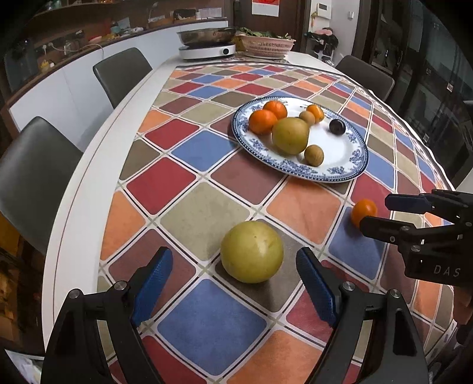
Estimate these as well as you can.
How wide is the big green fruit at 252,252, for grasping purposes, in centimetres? 5 centimetres
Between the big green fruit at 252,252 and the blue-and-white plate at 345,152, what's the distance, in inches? 9 inches
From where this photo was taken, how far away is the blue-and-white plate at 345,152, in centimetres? 23 centimetres
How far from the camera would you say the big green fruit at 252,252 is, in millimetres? 119 millimetres
